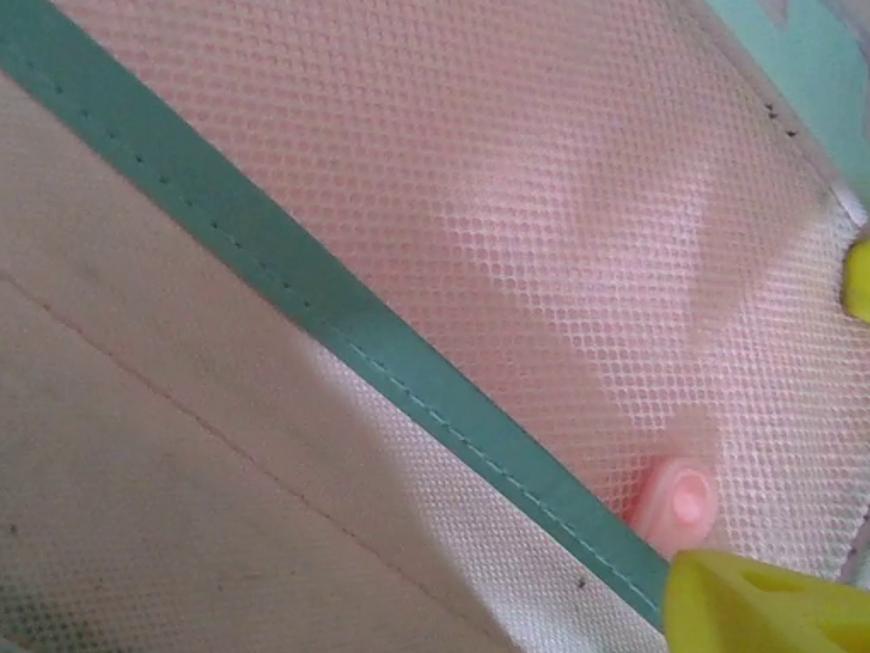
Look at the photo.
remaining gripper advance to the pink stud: 2.5 centimetres
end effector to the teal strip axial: 1.8 centimetres
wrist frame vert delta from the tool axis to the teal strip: up by 4.2 centimetres
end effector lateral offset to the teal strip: left by 1.8 centimetres
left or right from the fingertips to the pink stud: right
